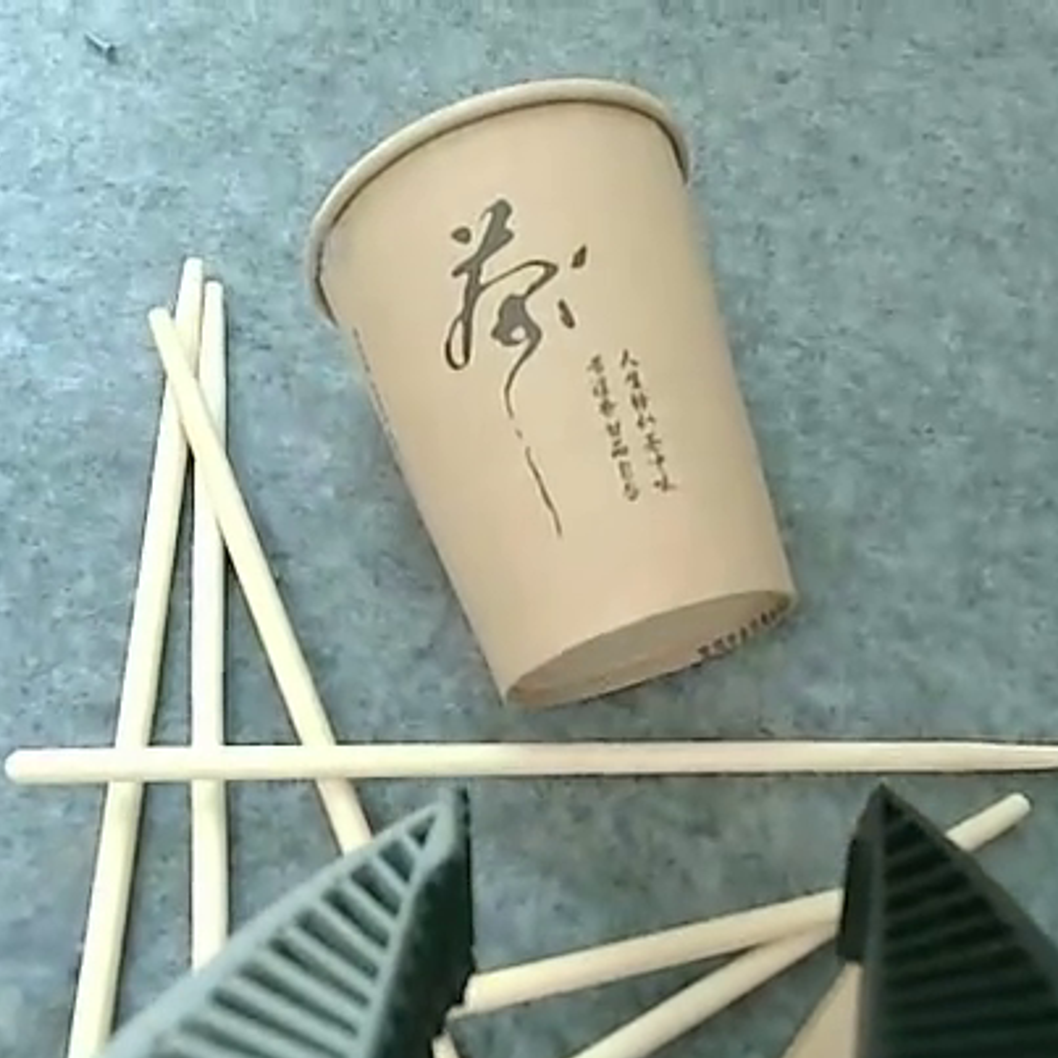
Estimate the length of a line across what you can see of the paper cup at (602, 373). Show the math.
True size ≈ 5.1 cm
Edge pixels: (392, 444), (724, 333)
Size in the image = √((724 - 392)² + (444 - 333)²) = 350 px
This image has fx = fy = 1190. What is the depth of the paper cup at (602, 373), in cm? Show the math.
Depth = focal length · true size / size in the image = 1190 · 5.1 / 350 = 17.3 cm
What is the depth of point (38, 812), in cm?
18.1
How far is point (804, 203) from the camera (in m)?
0.24
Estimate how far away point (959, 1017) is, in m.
0.09
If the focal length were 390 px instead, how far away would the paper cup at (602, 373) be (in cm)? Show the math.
Depth = focal length · true size / size in the image = 390 · 5.1 / 350 = 5.7 cm
